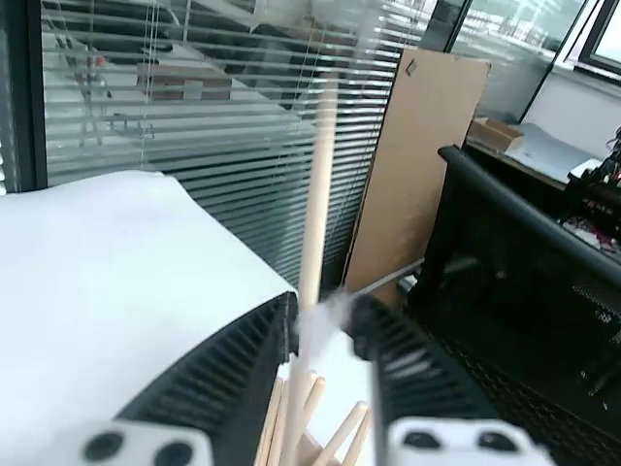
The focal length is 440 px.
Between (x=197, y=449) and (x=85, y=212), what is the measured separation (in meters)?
0.57

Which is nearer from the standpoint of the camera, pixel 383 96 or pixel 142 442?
pixel 142 442

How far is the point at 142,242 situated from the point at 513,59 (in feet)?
4.93

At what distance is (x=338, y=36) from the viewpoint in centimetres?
88.2

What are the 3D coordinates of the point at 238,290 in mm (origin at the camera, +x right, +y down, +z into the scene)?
(-100, 70, 533)

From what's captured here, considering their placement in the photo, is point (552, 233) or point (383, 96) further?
point (383, 96)

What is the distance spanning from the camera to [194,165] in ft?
2.60

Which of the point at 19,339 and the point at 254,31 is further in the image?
the point at 254,31

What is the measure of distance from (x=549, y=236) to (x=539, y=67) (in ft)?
5.41

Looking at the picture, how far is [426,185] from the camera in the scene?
1363 millimetres

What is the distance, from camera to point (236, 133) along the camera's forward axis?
824 mm

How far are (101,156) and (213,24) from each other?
0.27 meters

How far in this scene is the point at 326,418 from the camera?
43.1 centimetres

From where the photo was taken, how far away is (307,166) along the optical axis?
3.370 ft

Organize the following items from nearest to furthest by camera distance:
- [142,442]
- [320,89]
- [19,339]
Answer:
[142,442]
[19,339]
[320,89]

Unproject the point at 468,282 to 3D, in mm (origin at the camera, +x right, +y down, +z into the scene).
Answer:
(222, 73, 656)

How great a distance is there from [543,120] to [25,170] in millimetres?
2032

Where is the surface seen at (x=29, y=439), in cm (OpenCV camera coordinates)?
(-22.9, 16.2, 34.2)

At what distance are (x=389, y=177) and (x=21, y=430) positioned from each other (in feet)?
3.23

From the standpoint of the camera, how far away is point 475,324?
2.227ft

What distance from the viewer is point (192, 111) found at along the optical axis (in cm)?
73.1

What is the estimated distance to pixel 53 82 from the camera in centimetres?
55.6

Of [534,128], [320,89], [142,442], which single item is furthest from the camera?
[534,128]
